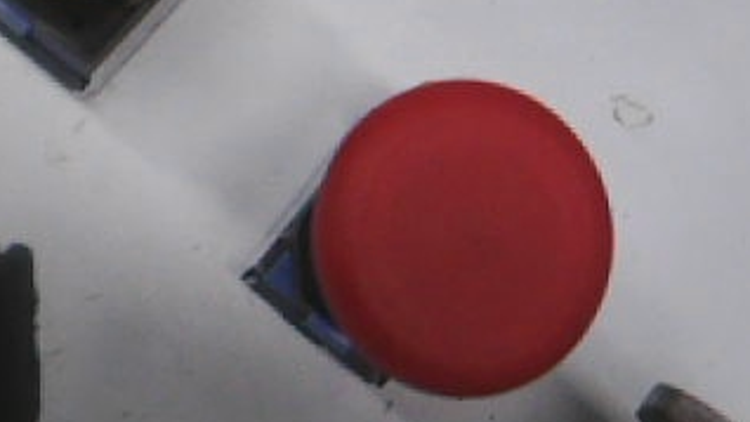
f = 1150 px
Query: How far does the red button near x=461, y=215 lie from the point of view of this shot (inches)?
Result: Estimated at 5.6 inches.
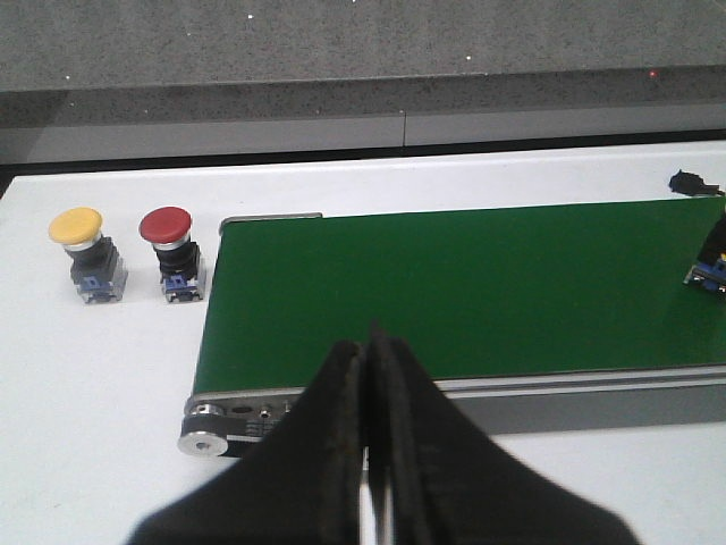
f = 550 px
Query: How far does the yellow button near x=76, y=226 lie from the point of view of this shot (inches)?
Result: Estimated at 16.6 inches.
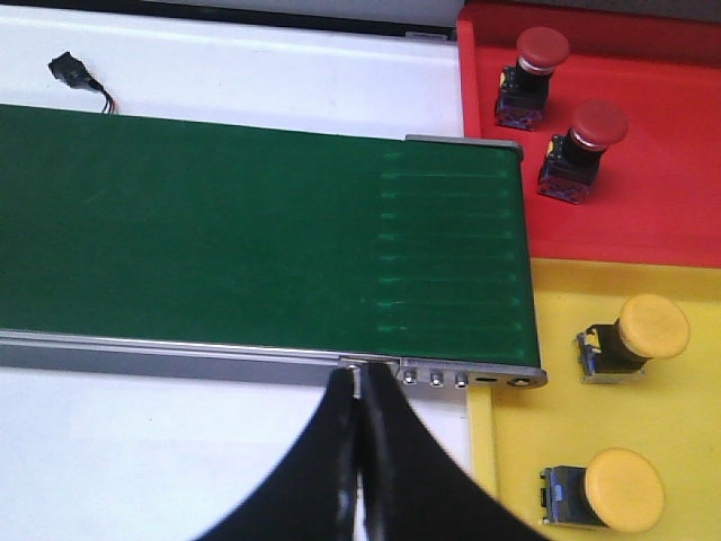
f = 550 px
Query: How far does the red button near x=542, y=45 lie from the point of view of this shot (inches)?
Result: Estimated at 15.9 inches.
